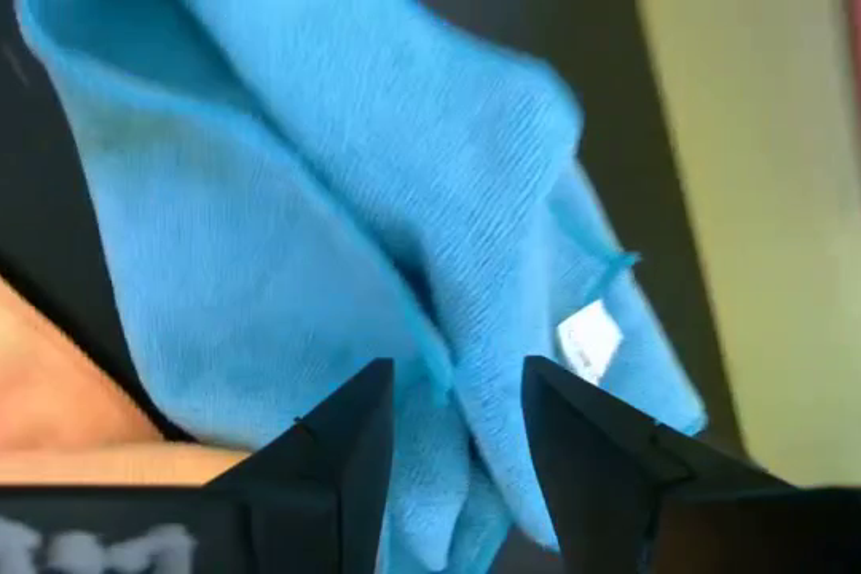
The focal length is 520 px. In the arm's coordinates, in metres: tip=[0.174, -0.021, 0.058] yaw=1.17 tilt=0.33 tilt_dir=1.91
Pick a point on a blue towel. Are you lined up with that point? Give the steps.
Blue towel: at (294, 239)
Where the gripper would land: (424, 349)
Gap right in the picture: about -0.031 m
Gap up in the picture: about 0.027 m
Picture right, in the arm's axes = (cos(yaw), sin(yaw)) = (cos(1.17), sin(1.17)) = (0.390, 0.921)
Picture up, in the arm's axes = (-sin(yaw), cos(yaw)) = (-0.921, 0.390)
Move = gap right * picture right + gap up * picture up = -0.031 * (0.390, 0.921) + 0.027 * (-0.921, 0.390) = (-0.037, -0.018) m
Goal = tip + move = (0.174, -0.021) + (-0.037, -0.018) = (0.137, -0.039) m
Distance to move = sqrt((-0.037)^2 + (-0.018)^2) = 0.041 m
Lined up (within 0.02 m)? 0.041 >= 0.02, so no
